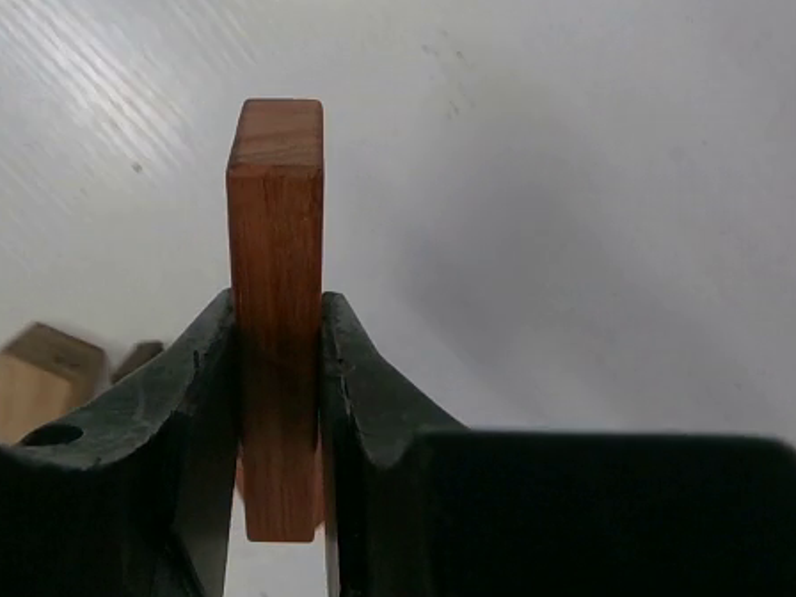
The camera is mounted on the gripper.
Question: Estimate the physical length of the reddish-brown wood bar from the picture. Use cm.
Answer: 9.0cm

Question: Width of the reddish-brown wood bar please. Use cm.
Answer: 1.5cm

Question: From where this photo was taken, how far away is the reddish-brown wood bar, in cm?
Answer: 11.7cm

